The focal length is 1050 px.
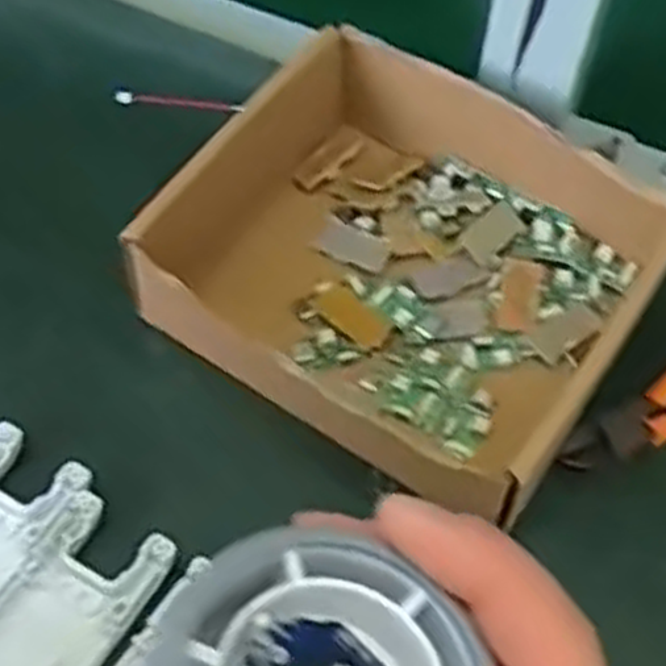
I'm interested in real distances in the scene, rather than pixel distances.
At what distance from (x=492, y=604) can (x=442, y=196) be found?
265 mm

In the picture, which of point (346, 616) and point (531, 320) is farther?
point (531, 320)

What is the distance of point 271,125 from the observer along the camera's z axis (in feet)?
1.353

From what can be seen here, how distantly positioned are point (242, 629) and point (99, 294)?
26.1cm

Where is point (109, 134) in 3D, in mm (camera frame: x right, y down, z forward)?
(-99, -89, 471)

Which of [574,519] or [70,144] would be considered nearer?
[574,519]

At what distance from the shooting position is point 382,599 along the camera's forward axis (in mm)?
188

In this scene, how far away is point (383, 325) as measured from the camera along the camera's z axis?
398 millimetres

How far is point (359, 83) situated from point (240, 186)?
2.75 inches

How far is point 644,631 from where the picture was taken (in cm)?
34.6

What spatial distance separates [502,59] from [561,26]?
0.102 feet

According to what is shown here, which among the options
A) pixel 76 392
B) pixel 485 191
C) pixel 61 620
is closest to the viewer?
pixel 61 620

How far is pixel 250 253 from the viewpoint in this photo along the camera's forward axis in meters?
0.413

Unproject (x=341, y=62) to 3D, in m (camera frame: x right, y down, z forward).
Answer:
(0.004, -0.111, 0.424)

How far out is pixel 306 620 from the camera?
183mm

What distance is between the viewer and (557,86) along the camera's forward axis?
40.8 centimetres

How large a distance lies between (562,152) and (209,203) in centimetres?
13.6

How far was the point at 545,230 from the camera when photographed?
16.45 inches

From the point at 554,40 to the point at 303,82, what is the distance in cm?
10.0

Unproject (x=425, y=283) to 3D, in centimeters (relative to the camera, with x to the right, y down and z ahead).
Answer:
(3.7, -2.0, 41.0)

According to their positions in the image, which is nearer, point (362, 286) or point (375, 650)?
point (375, 650)

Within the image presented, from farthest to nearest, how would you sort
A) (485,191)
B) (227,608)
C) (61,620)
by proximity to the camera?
(485,191) → (61,620) → (227,608)

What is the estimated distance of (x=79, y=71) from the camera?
0.477 m
